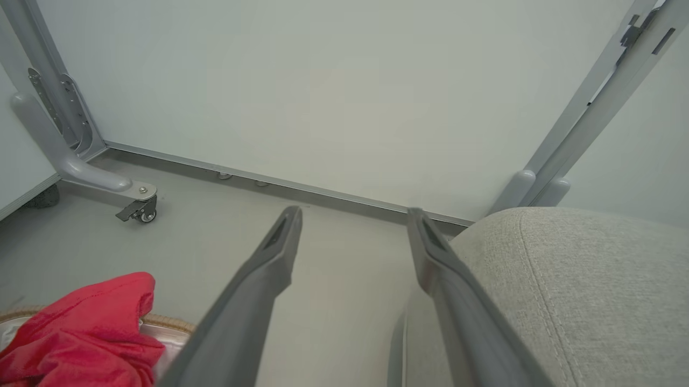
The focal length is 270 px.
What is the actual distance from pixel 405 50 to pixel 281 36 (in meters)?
0.197

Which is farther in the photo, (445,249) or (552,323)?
(552,323)

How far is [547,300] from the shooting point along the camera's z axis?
182 mm

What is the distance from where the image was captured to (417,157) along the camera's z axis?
1.686 ft

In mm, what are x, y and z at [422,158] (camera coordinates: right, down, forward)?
(151, -66, 513)

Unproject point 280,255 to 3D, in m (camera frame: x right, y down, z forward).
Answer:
(-0.020, 0.020, 0.083)

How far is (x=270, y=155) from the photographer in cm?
57.1

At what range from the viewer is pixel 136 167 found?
0.689 meters

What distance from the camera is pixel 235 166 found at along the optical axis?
60.9 cm

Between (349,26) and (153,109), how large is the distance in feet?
1.461

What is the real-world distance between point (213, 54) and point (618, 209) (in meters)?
0.818

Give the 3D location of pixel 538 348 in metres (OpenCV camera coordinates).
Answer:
(0.125, 0.101, 0.166)

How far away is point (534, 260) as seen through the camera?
20.9 centimetres

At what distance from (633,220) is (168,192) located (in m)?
0.819

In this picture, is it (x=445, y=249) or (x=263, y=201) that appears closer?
(x=445, y=249)

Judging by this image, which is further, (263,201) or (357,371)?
(263,201)

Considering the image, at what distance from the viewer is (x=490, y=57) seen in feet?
1.272

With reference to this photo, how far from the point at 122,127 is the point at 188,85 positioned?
0.237m

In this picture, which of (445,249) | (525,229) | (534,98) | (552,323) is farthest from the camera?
(534,98)

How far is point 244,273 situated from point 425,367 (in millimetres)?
258

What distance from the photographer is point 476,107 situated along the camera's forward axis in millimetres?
436

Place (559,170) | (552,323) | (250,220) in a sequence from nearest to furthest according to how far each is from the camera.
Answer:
(552,323) < (559,170) < (250,220)

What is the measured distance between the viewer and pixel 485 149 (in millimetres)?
480
